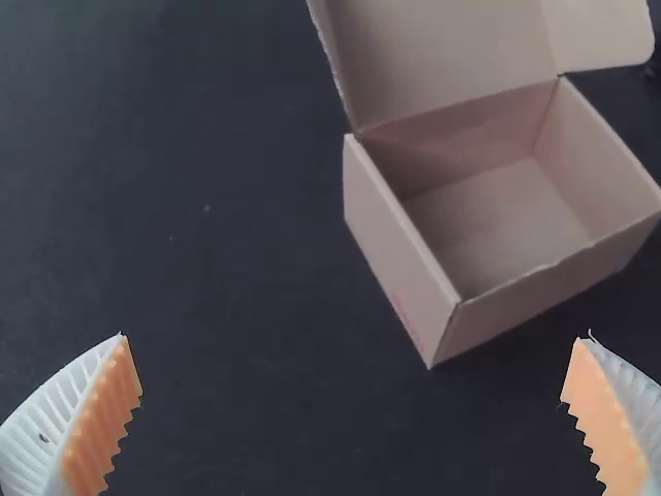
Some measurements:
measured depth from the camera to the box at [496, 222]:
41.0 cm
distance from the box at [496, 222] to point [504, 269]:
3.9 cm
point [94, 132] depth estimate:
44.8 cm
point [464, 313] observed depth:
28.6 cm
